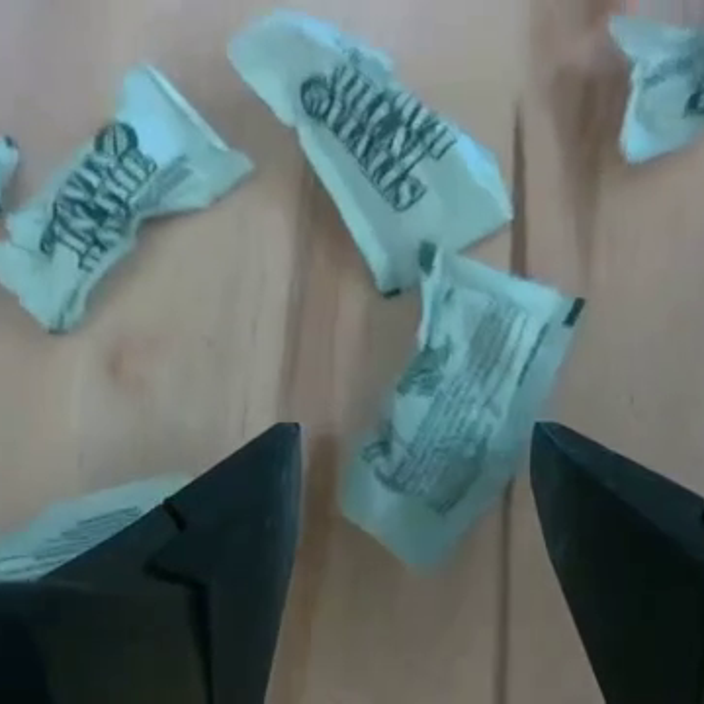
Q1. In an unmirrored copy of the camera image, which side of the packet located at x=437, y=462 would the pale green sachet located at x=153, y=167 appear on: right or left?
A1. left

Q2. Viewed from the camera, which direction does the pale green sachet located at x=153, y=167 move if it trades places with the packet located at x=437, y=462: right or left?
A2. right

